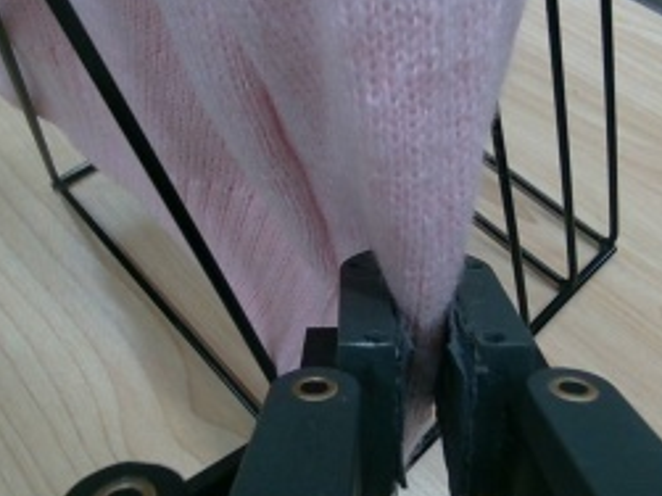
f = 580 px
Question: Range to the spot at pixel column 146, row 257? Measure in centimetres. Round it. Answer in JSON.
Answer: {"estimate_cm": 24}

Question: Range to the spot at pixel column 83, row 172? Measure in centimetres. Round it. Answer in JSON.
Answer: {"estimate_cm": 26}

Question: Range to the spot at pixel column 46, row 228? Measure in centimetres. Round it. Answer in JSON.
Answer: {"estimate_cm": 25}

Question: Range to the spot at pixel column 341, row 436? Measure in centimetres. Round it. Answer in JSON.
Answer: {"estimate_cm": 6}

